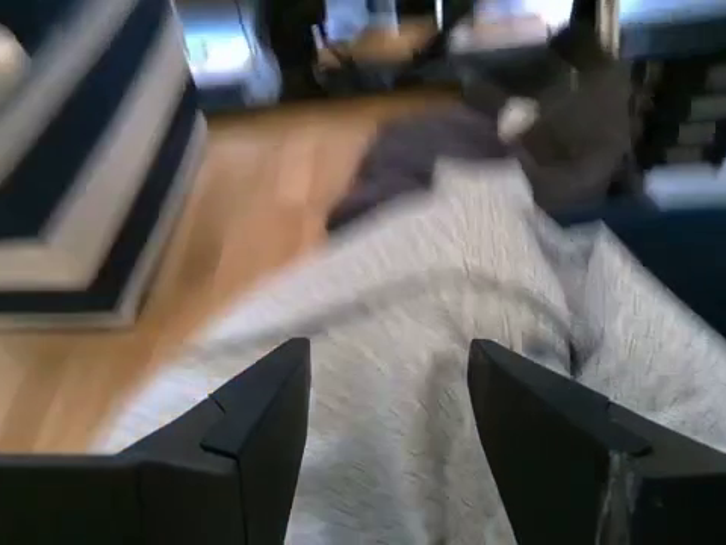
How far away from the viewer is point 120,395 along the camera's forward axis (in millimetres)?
465

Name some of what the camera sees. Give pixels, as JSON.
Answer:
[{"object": "white garment", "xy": [419, 348]}, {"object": "cloth", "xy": [451, 303]}]

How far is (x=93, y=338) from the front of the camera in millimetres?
511

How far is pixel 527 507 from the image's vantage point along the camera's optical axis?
8.3 centimetres

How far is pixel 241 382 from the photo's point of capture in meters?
0.080

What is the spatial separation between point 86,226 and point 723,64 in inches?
28.59

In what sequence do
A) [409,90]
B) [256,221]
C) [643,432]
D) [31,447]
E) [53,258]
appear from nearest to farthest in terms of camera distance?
[643,432] < [53,258] < [31,447] < [256,221] < [409,90]

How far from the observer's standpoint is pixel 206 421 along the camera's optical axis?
0.067 m

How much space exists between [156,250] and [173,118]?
0.159 metres

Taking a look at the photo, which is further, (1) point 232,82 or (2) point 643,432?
(1) point 232,82

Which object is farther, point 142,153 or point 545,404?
point 142,153

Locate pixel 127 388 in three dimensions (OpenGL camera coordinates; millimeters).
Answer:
(-233, -115, -469)

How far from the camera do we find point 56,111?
1.191ft

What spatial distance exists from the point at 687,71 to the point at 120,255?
68.5cm

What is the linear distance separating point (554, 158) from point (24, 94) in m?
0.467

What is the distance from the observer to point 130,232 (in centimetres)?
49.1

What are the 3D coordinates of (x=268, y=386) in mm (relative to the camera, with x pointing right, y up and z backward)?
(-15, -19, -78)

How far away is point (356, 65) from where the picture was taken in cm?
72.8
